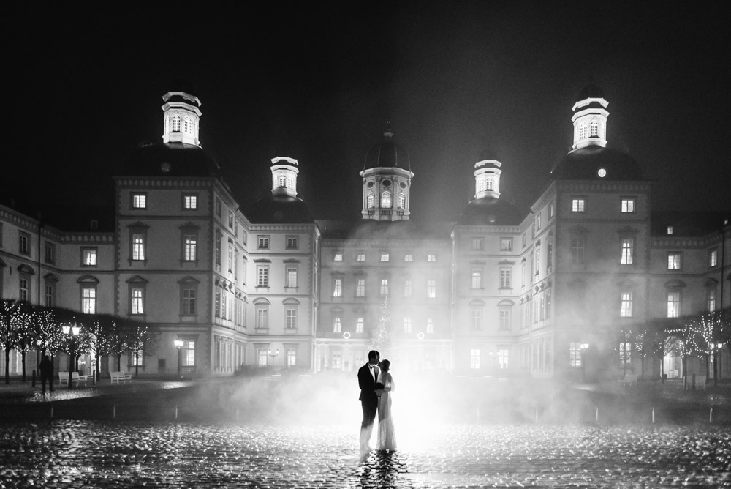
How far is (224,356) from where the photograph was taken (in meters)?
62.2

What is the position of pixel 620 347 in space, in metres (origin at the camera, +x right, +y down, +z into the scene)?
(18.24, 7.33, 55.31)

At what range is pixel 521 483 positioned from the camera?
11023mm

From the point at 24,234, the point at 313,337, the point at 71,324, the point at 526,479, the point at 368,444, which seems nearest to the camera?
the point at 526,479

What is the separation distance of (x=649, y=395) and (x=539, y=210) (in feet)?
106

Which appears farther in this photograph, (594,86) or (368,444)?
(594,86)

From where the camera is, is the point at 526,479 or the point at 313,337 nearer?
the point at 526,479

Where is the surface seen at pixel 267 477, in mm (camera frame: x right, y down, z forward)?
(-1425, 3400, 11312)

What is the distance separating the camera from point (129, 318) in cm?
5566

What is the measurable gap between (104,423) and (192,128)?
1781 inches

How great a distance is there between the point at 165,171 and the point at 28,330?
19.4 m

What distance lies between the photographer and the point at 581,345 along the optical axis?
5644cm

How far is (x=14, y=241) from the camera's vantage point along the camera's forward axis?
50.6 metres

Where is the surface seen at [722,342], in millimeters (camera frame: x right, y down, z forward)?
(19663, 5374, 42656)

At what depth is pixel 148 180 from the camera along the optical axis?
55969 millimetres

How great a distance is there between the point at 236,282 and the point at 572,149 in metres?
30.7

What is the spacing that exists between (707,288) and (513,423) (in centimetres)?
4775

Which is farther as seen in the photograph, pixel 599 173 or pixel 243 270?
pixel 243 270

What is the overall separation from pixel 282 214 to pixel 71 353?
128ft

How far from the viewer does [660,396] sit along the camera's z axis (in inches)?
1330

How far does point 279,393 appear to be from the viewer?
113ft

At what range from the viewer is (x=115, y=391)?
35.0 metres

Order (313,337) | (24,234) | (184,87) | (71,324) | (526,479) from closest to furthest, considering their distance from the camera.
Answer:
(526,479) < (71,324) < (24,234) < (184,87) < (313,337)
